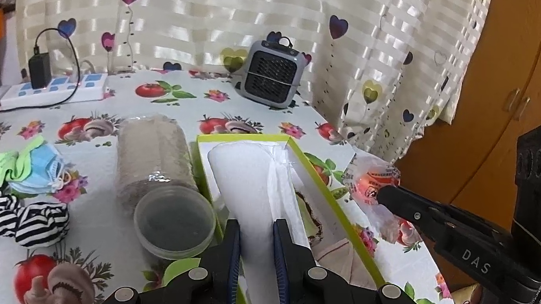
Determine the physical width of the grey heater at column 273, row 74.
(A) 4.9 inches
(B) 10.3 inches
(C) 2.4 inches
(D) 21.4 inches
A
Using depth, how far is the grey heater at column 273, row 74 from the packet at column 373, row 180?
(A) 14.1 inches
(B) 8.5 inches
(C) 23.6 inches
A
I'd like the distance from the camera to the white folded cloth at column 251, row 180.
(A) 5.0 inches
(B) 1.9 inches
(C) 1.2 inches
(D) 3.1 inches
A
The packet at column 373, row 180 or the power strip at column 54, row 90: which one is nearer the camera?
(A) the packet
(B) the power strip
A
